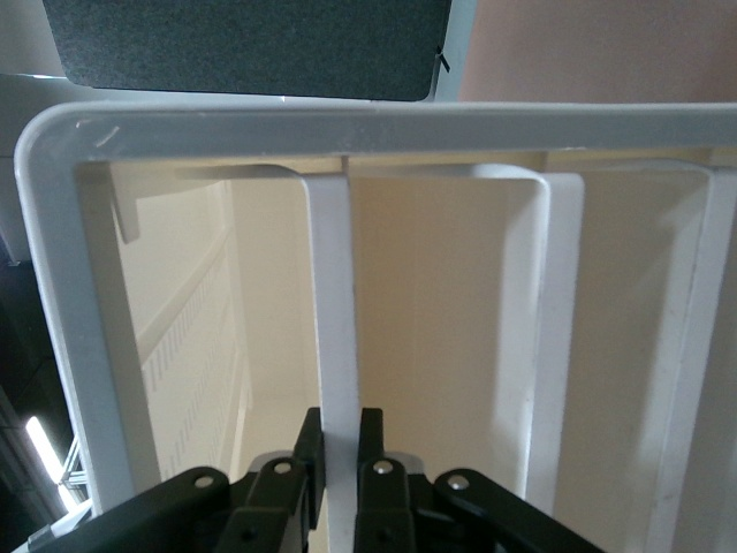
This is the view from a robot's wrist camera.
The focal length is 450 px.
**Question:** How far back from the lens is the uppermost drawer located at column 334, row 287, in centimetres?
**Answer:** That's 13 cm.

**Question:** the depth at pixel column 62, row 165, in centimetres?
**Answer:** Somewhere near 10 cm.

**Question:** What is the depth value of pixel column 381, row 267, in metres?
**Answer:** 0.18 m or so.

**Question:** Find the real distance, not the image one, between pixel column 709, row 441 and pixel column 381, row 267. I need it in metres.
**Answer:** ~0.18 m

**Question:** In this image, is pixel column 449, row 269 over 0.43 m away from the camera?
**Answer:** No.

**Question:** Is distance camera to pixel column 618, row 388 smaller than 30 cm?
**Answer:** Yes.

